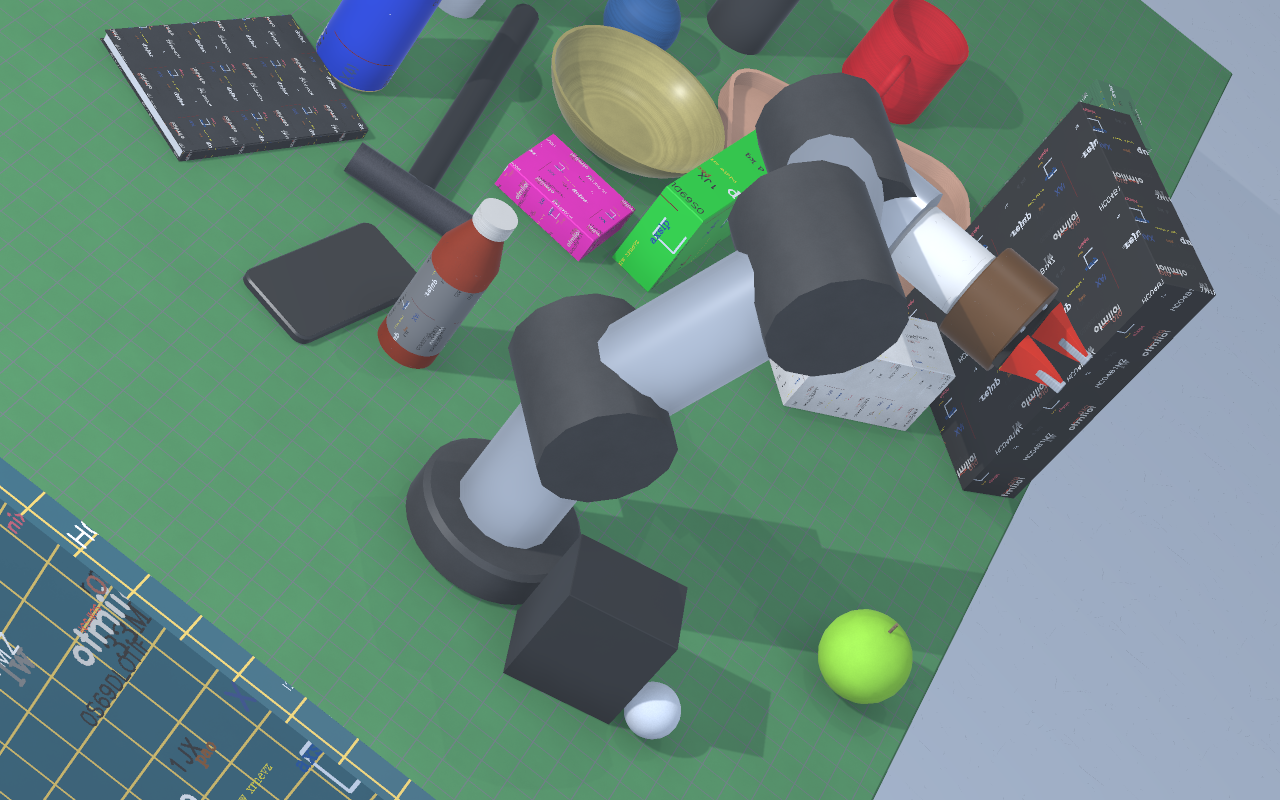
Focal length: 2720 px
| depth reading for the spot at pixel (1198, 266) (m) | 2.15 |
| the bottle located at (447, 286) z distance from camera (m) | 1.96 |
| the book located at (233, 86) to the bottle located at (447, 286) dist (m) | 0.28 |
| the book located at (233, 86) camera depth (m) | 2.10 |
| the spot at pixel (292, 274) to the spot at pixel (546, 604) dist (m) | 0.34 |
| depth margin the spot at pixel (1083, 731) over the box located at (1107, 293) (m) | 1.36 |
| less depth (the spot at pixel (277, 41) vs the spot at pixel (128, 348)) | spot at pixel (128, 348) |
